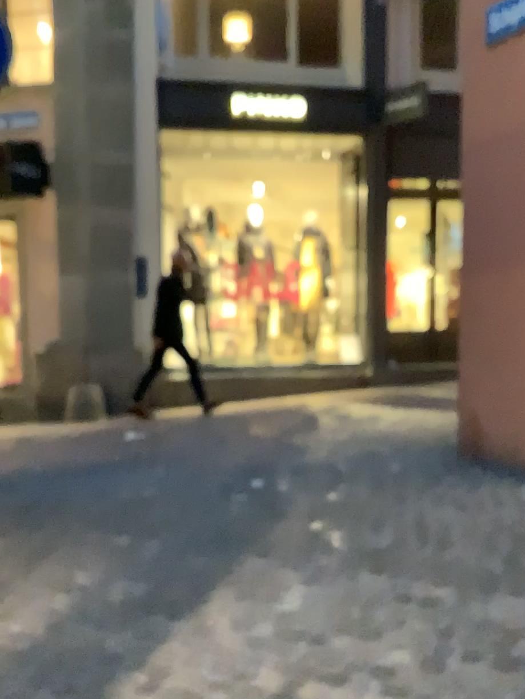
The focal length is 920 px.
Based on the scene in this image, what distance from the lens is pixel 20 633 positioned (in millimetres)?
3198

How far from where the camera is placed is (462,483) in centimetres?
475

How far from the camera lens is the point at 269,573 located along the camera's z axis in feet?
11.9

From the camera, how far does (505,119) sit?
5071 millimetres

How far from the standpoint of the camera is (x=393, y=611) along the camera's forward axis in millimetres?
3167

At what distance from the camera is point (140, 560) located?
3889 mm

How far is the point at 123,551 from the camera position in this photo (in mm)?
4022

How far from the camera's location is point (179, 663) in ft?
9.39

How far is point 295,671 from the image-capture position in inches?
108
